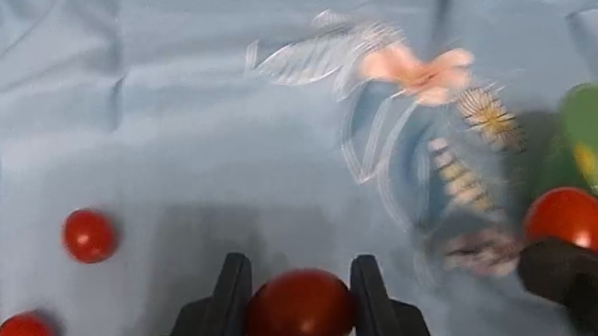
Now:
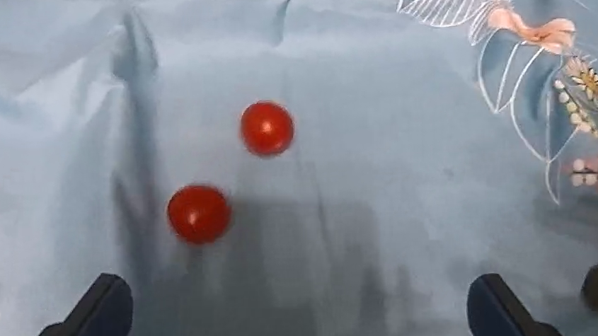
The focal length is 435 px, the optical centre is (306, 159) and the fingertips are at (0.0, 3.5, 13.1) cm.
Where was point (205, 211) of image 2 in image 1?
out of view
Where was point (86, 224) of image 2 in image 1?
out of view
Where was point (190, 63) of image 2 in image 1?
[27, 164]
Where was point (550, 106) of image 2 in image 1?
[426, 172]
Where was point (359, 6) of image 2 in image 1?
[203, 74]
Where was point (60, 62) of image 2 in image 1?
out of view
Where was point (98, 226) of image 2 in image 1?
out of view
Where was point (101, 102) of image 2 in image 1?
out of view
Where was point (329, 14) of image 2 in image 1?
[168, 90]
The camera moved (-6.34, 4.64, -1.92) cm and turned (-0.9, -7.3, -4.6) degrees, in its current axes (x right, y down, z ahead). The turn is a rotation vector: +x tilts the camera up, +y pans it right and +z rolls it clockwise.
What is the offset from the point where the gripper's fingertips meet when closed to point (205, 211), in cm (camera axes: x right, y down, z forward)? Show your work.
Match in image 1: out of view, so can't triangulate
Estimated depth: about 17.9 cm
Right of the camera: about -4.3 cm
Down from the camera: about 2.2 cm
From the fingertips = (right, down, depth) - fingertips = (-4.3, 2.2, 17.9) - (0.0, 3.5, 13.1) = (-4.3, -1.3, 4.8) cm
Would the fingertips close on that exact spot? no
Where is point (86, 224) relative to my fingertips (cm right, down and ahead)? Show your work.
Match in image 1: out of view, so can't triangulate
Estimated depth: about 16.1 cm
Right of the camera: about -9.1 cm
Down from the camera: about 2.7 cm
From the fingertips = (right, down, depth) - fingertips = (-9.1, 2.7, 16.1) - (0.0, 3.5, 13.1) = (-9.1, -0.8, 3.0) cm
Would the fingertips close on that exact spot? no
